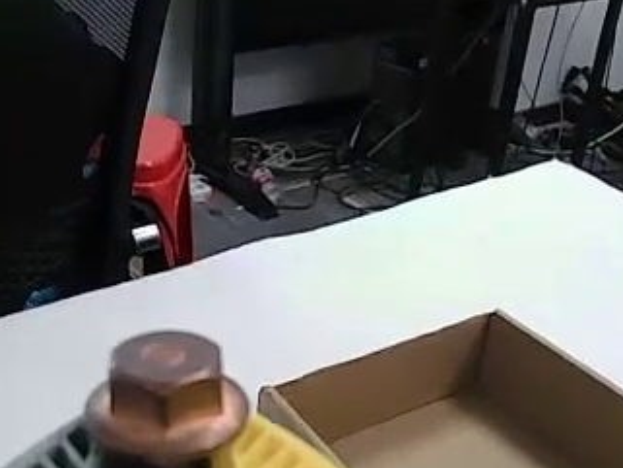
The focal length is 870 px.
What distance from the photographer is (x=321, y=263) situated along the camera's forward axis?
64.6 centimetres

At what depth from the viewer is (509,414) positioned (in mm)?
530

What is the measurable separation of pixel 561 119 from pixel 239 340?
2.840 m

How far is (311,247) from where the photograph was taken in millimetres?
669

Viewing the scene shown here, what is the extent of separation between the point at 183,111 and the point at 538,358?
229.1 cm

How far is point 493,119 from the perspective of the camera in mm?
2769

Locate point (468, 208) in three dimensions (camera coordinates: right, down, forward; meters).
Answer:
(0.136, -0.022, 0.784)

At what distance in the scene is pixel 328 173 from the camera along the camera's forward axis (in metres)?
2.720

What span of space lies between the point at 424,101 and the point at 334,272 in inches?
81.42

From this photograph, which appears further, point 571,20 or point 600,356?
point 571,20

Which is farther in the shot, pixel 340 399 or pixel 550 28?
pixel 550 28

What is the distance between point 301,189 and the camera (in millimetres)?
2617

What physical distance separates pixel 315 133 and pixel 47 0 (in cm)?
236.2

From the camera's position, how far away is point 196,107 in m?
2.666

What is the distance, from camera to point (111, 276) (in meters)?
0.954

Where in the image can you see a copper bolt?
(167, 393)

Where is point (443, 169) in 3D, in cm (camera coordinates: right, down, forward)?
(40.2, -19.6, 275.3)

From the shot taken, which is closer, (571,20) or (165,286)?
(165,286)
